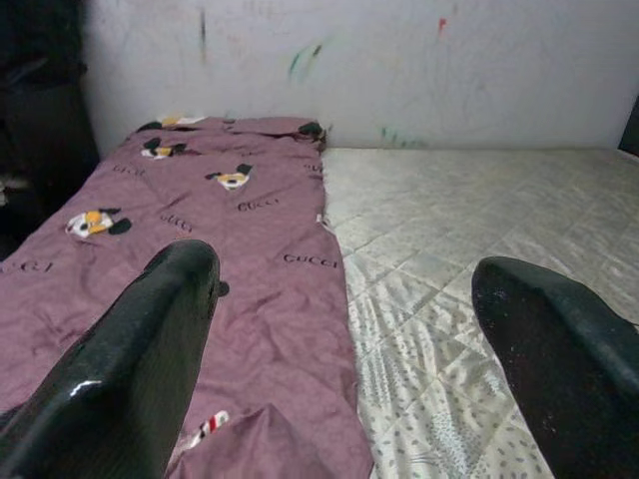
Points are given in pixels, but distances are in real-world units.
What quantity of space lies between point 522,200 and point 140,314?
115.8 centimetres

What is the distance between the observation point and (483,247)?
855mm

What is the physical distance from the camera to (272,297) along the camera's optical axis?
2.168 ft

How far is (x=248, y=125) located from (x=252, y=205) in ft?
1.500

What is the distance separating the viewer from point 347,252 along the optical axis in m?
0.825

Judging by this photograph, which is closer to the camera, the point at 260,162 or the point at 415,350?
the point at 415,350

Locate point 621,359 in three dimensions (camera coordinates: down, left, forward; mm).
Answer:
(17, -43, 58)

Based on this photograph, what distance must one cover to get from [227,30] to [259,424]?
3.895 feet

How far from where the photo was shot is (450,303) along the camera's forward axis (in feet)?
2.284

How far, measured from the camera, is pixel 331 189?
1095 millimetres

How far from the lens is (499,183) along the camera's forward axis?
1.166 metres

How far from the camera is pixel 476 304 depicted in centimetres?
10.1

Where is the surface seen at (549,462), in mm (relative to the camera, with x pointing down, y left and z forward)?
(40, -40, 72)

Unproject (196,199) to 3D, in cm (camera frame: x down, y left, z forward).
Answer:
(-9.2, 29.6, 95.3)

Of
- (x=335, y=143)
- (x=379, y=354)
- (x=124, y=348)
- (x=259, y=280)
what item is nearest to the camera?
(x=124, y=348)

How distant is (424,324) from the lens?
650 millimetres

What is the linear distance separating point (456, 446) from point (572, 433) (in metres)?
0.472

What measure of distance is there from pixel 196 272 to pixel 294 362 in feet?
1.575

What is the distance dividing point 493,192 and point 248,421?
0.953 metres

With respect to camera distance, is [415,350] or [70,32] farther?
[70,32]

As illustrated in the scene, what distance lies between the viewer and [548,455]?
7.2 cm

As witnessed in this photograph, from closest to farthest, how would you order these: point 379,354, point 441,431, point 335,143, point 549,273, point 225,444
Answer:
1. point 549,273
2. point 225,444
3. point 441,431
4. point 379,354
5. point 335,143

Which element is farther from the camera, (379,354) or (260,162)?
(260,162)
